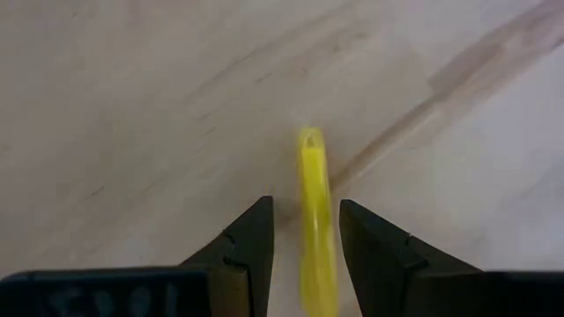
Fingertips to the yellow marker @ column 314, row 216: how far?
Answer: 0.003 m.
